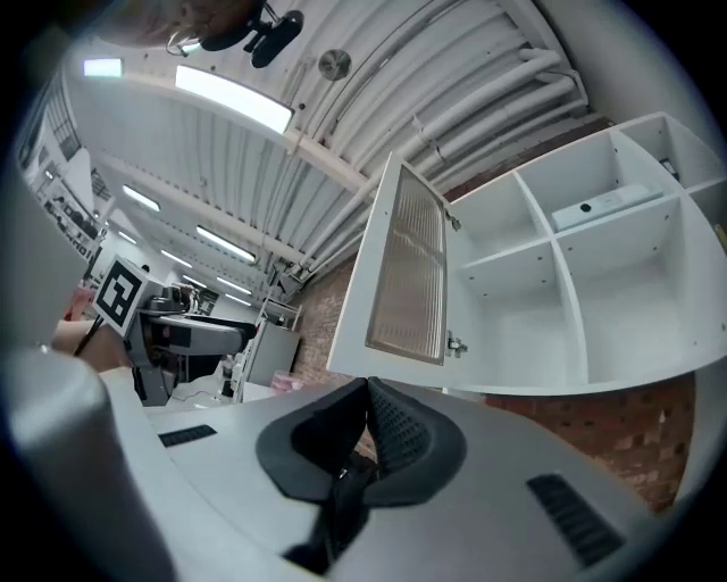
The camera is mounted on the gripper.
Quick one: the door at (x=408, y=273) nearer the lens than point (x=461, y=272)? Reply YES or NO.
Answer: YES
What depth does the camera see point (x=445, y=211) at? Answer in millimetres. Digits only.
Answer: 571
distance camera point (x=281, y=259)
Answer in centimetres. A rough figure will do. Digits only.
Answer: 389
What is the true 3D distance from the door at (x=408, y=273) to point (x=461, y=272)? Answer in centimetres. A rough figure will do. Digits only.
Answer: 23
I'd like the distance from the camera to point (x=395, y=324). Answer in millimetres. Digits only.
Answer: 293
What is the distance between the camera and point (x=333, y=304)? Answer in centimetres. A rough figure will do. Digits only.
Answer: 212
